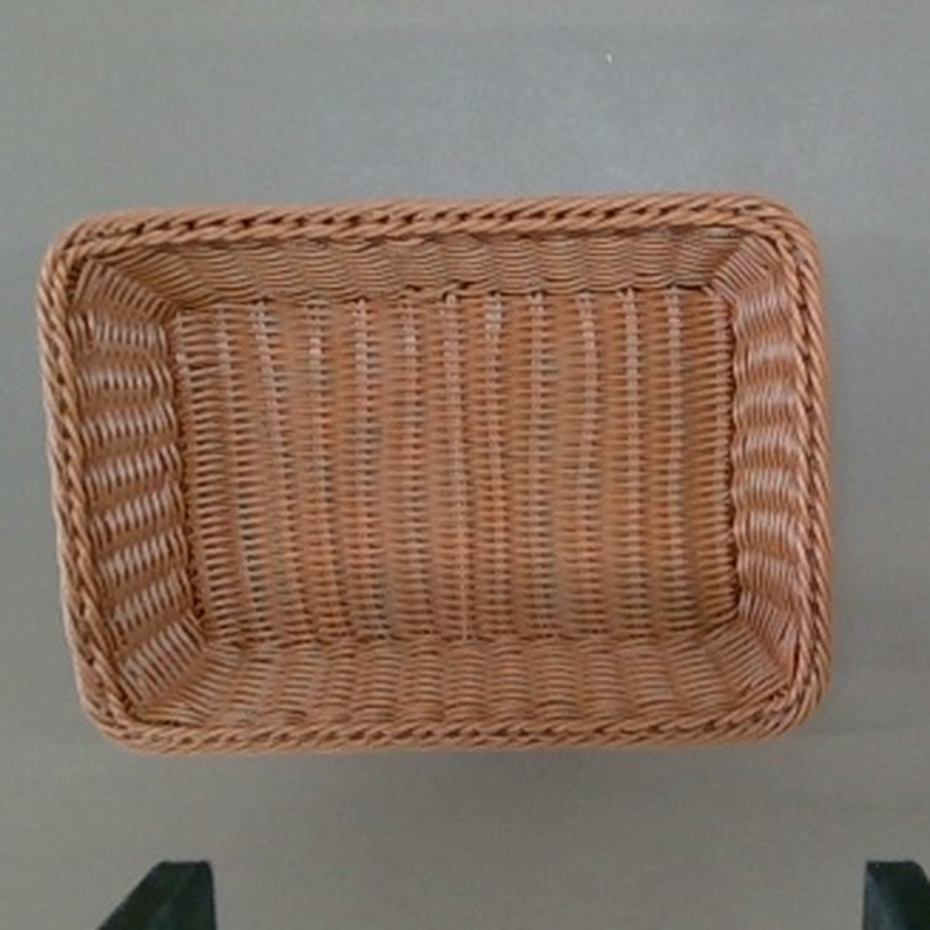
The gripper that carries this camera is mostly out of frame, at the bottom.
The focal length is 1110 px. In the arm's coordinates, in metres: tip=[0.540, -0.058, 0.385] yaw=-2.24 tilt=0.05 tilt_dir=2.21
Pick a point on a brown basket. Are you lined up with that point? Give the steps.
Brown basket: at (422, 473)
Going straight down, the gripper lands at: (602, 486)
Gap right in the picture: about -0.089 m
Gap up in the picture: about 0.008 m
Picture right, in the arm's axes = (cos(yaw), sin(yaw)) = (cos(-2.24), sin(-2.24)) = (-0.620, -0.784)
Picture up, in the arm's axes = (-sin(yaw), cos(yaw)) = (0.784, -0.620)
Move = gap right * picture right + gap up * picture up = -0.089 * (-0.620, -0.784) + 0.008 * (0.784, -0.620) = (0.061, 0.065) m
Goal = tip + move = (0.540, -0.058) + (0.061, 0.065) = (0.601, 0.007) m
Length of the move = sqrt(0.061^2 + 0.065^2) = 0.089 m
Lined up (within 0.02 m)? 0.089 >= 0.02, so no
